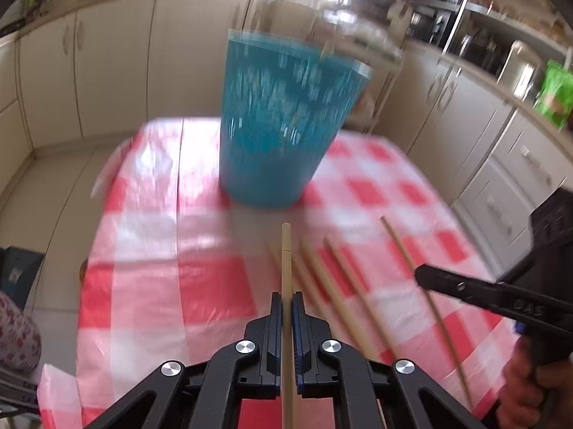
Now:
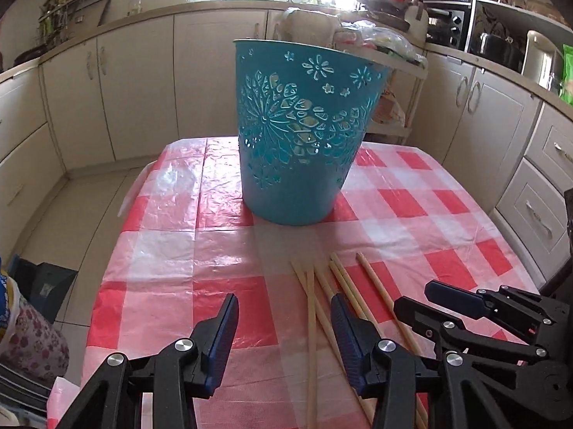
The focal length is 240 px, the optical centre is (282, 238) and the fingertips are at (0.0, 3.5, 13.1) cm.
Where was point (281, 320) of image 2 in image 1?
[259, 296]
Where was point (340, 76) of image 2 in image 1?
[325, 82]
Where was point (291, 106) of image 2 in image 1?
[277, 104]
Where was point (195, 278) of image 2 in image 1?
[180, 259]
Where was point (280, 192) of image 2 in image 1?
[257, 179]
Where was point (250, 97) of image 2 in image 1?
[238, 92]
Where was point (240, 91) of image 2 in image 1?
[228, 86]
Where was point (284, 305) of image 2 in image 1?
[262, 283]
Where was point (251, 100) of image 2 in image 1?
[238, 95]
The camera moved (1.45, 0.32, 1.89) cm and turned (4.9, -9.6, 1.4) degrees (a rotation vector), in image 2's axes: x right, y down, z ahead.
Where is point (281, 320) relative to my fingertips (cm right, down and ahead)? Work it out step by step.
In image 1: (259, 296)
Lens distortion: small
With the camera's turn undone = (259, 296) rotated by (-4.9, 9.6, -1.4) degrees = (301, 318)
Parallax in x = 301 - 281 = 20 px
Pixels from centre = 301 - 282 = 19 px
Depth = (focal length * move right - pixels from centre * move ahead) / parallax = (240 * 1.45 - 19 * 1.89) / 20 = (348 - 35.91) / 20 = 312.09 / 20 = 15.6 cm
Right of the camera ≈ -0.1 cm
Down from the camera ≈ 5.5 cm
Offset = (right, down, depth) - fingertips = (-0.1, 5.5, 15.6) - (0.0, 3.5, 13.1) = (-0.1, 2.0, 2.5) cm
Between the fingers? no
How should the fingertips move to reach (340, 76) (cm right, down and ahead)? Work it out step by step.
In image 1: (325, 82)
Lens distortion: too large to triangulate
Depth by eye ≈ 12.0 cm
Right of the camera ≈ 3.6 cm
Down from the camera ≈ -10.0 cm
Offset = (right, down, depth) - fingertips = (3.6, -10.0, 12.0) - (0.0, 3.5, 13.1) = (3.6, -13.5, -1.1) cm
Between the fingers? no
